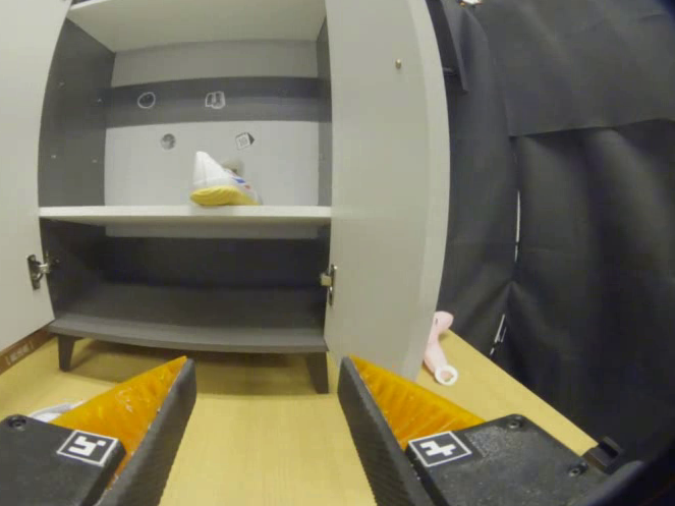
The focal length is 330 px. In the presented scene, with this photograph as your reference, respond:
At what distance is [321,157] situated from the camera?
0.642 meters

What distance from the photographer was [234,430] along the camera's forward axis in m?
0.377

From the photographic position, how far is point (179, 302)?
21.08 inches

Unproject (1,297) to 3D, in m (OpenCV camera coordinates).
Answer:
(-0.433, 0.079, 0.254)

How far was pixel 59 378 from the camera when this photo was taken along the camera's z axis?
36.7 centimetres

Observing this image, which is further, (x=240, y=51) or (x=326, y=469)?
(x=240, y=51)

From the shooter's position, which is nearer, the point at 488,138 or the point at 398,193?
the point at 398,193

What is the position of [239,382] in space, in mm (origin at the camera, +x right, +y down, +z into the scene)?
(-155, 253, 499)

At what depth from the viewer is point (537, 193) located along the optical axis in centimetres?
96.6

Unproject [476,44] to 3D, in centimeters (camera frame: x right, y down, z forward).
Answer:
(62.3, -90.2, 96.1)

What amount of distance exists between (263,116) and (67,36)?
46.7cm

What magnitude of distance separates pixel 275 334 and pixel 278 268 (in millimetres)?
267

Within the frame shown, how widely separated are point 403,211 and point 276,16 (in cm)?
58.2

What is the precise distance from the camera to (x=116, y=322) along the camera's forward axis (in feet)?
1.370

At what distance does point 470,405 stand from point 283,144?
2.233ft

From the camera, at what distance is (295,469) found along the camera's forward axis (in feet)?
1.042

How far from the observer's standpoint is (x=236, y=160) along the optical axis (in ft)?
2.089

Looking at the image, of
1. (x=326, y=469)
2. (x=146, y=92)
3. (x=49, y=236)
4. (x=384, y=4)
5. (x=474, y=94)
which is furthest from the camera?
(x=474, y=94)

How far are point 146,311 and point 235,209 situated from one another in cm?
27.1

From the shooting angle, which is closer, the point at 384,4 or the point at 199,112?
the point at 384,4

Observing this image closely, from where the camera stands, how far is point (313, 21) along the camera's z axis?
0.516m

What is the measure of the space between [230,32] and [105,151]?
425mm

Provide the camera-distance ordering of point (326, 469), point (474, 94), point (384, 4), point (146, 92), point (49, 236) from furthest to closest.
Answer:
point (474, 94)
point (146, 92)
point (49, 236)
point (326, 469)
point (384, 4)
